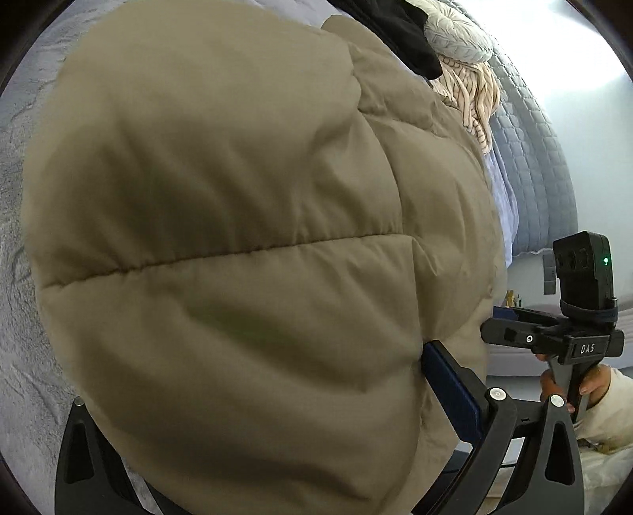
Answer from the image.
**Question:** What depth would a depth sensor at the camera report for the surface at (315, 310) in inches?
**Answer:** 2.7 inches.

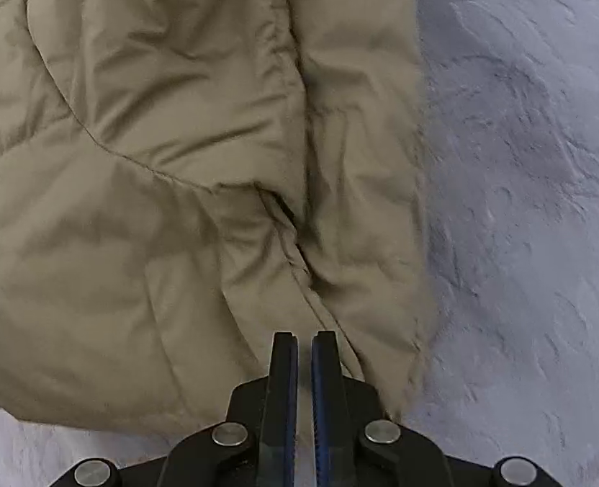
**Question:** What depth would a depth sensor at the camera report for the surface at (534, 338) in inches?
**Answer:** 6.4 inches.

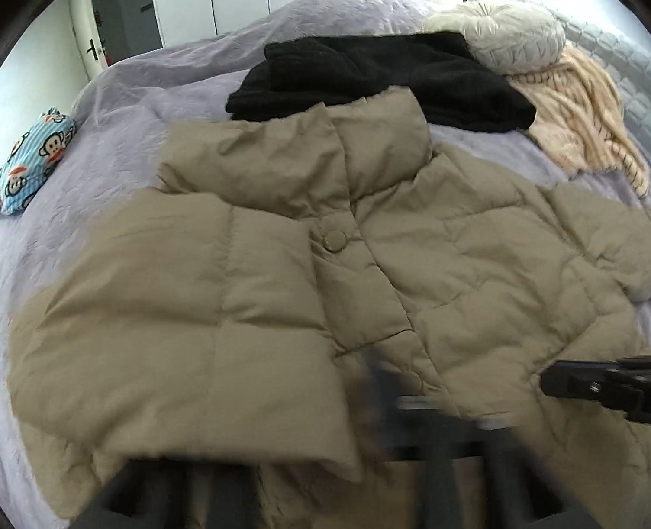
**Question:** What depth would a depth sensor at the camera report for the surface at (134, 118) in inches?
**Answer:** 13.5 inches.

